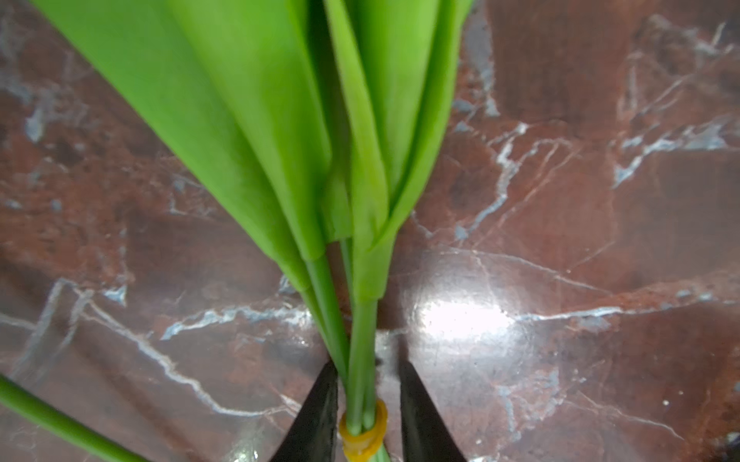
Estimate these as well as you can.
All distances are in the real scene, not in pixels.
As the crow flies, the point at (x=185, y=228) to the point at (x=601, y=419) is 170 mm.
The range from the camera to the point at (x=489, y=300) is 87 mm.
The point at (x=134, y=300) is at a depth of 85 mm.
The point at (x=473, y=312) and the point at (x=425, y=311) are 16 mm apart.
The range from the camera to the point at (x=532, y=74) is 65 mm.
